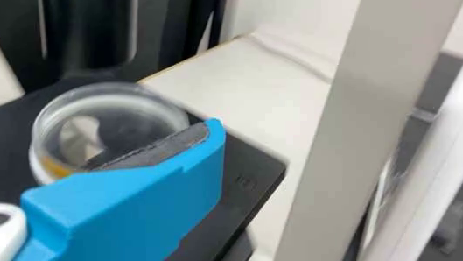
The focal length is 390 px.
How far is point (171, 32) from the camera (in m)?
1.067
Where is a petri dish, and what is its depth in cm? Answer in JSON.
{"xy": [96, 123], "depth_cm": 27.6}
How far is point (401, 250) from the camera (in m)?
0.176
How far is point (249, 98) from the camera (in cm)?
73.1
